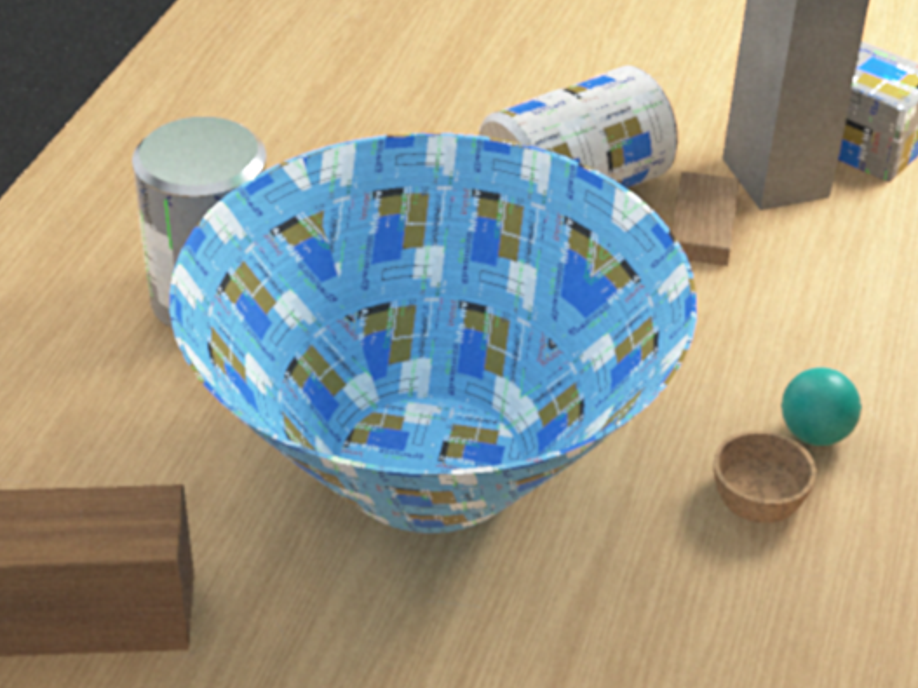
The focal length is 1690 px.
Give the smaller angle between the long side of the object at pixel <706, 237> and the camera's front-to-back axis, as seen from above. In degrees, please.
10°
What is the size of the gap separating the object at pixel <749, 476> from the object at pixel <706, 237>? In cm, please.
16.2 centimeters
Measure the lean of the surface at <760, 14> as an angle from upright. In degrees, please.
0°
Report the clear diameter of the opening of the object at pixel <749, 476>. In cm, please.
4.8 centimeters
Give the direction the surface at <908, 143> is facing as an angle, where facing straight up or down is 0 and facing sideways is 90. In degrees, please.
89°
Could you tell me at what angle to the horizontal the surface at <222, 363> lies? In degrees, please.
59°
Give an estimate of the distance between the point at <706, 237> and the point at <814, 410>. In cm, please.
17.5 centimeters
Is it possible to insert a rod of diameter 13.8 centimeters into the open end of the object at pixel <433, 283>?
yes
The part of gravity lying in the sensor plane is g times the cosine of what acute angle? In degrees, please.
42°
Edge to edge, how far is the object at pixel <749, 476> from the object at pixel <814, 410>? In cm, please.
1.0 centimeters
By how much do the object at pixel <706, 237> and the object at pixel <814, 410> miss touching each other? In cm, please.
12.6 centimeters
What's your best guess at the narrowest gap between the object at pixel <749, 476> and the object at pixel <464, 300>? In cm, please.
7.2 centimeters
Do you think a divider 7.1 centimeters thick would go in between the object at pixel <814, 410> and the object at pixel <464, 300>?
yes
